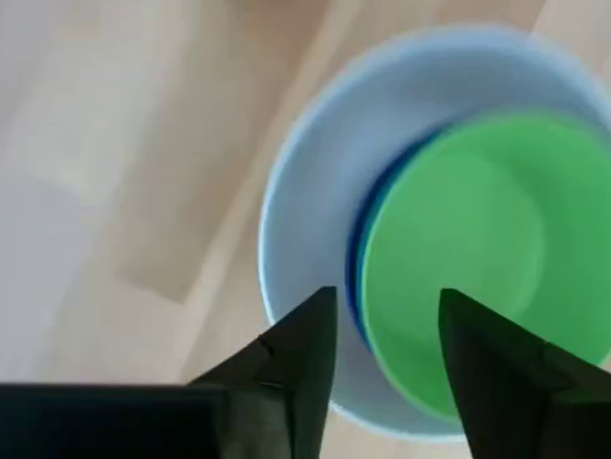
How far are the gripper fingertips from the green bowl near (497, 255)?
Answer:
~0.098 m
